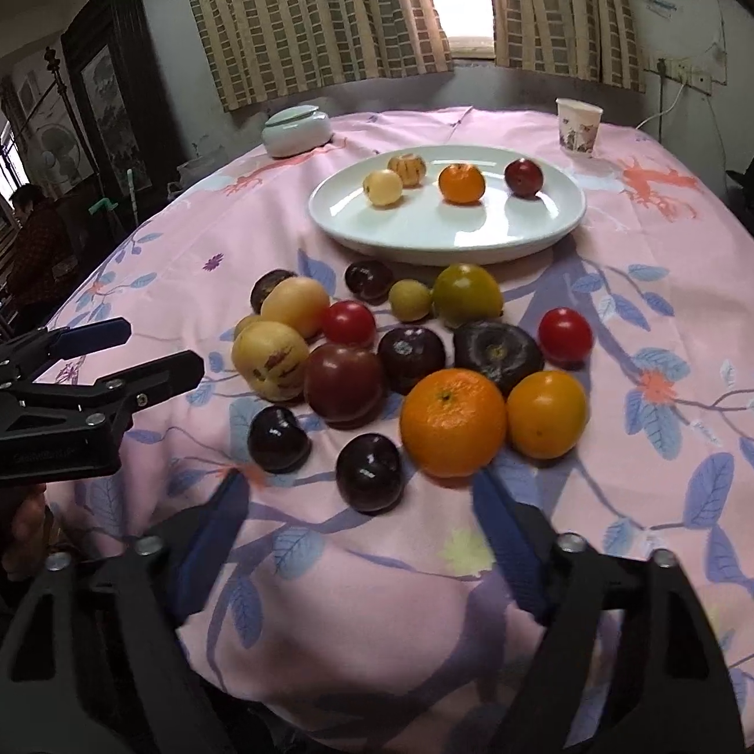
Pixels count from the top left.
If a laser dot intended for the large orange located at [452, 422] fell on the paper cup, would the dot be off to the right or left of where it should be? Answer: right
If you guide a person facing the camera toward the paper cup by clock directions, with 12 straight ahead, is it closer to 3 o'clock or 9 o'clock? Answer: 9 o'clock
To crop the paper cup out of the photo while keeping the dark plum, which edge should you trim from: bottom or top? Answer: top
